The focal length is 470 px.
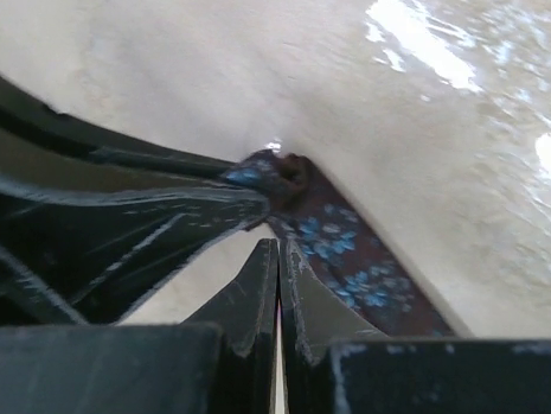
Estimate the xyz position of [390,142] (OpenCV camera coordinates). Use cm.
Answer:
(5.6, -3.1, 22.4)

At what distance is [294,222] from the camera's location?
23.7 centimetres

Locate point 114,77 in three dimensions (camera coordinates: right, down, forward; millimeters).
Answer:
(-103, -82, 295)

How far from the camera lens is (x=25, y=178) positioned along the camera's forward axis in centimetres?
11.5

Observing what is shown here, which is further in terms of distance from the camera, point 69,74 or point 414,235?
point 69,74

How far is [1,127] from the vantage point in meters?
0.124

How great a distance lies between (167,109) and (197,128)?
0.96 inches

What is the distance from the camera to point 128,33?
0.288m

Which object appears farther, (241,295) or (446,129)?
(446,129)

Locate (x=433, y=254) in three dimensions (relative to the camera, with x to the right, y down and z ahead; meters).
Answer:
(0.075, 0.022, 0.220)

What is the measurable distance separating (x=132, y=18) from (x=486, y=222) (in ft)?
0.771

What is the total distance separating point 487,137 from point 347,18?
3.49 inches

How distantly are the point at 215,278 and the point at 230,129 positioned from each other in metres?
0.086

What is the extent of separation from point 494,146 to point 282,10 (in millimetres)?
127

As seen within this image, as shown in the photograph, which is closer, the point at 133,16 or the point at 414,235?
the point at 414,235

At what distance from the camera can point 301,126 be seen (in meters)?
0.243

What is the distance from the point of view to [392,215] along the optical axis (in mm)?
227

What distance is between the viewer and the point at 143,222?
0.157 m

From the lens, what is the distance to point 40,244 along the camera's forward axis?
0.455 feet

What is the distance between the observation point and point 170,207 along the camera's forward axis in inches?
6.23

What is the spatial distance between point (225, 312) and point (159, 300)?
21.9cm

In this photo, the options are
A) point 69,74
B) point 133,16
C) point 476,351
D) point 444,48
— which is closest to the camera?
point 476,351

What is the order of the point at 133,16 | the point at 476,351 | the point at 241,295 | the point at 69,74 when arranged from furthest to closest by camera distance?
1. the point at 69,74
2. the point at 133,16
3. the point at 241,295
4. the point at 476,351
